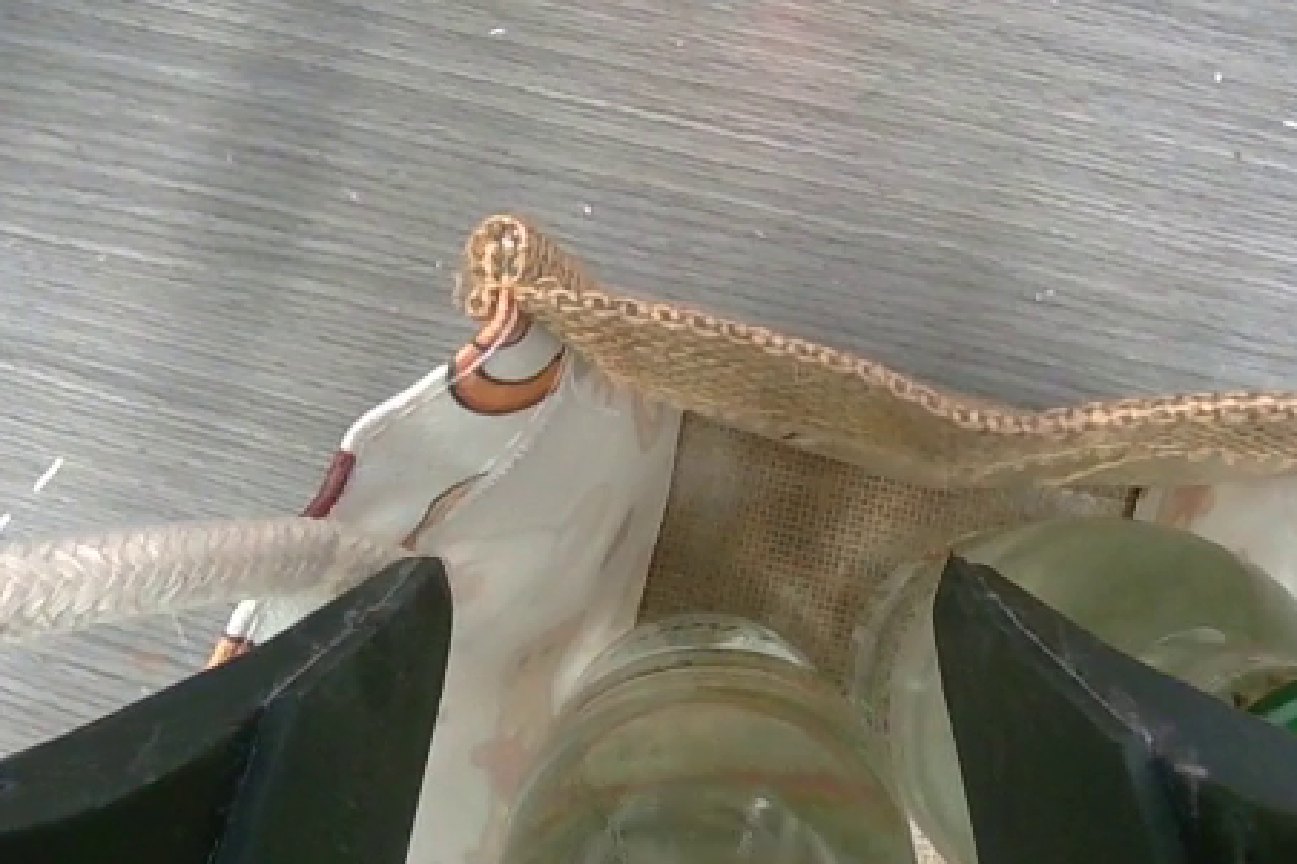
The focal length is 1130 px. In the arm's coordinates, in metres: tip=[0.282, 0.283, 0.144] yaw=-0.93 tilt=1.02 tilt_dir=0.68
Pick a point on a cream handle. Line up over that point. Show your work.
Cream handle: at (35, 584)
Where the gripper would land: (729, 598)
Gap right in the picture ~ -0.051 m
Gap up in the picture ~ -0.001 m
Picture right, in the arm's axes = (cos(yaw), sin(yaw)) = (cos(-0.93), sin(-0.93)) = (0.598, -0.802)
Picture up, in the arm's axes = (-sin(yaw), cos(yaw)) = (0.802, 0.598)
Move = gap right * picture right + gap up * picture up = -0.051 * (0.598, -0.802) + (-0.001) * (0.802, 0.598) = (-0.031, 0.040) m
New position = tip + move = (0.282, 0.283) + (-0.031, 0.040) = (0.251, 0.323) m
Distance to move = sqrt((-0.031)**2 + 0.040**2) = 0.051 m
Lined up to begin with (within 0.02 m)? 0.051 >= 0.02, so no
